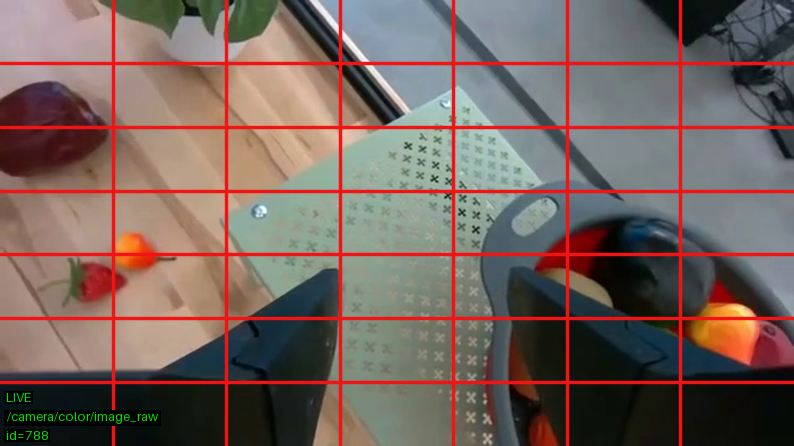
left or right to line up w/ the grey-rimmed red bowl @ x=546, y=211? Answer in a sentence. With the gripper as reference, the grey-rimmed red bowl @ x=546, y=211 sits to the right.
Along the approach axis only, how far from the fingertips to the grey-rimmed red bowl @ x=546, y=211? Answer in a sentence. The grey-rimmed red bowl @ x=546, y=211 lies ahead of the gripper tips, along the gripper axis, by 112 millimetres.
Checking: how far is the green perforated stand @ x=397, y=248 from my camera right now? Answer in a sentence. The distance between the lens and the green perforated stand @ x=397, y=248 is 274 millimetres.
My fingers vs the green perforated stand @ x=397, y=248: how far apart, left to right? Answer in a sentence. Compared with the fingertips, the green perforated stand @ x=397, y=248 sits off to the side by 9 millimetres left.
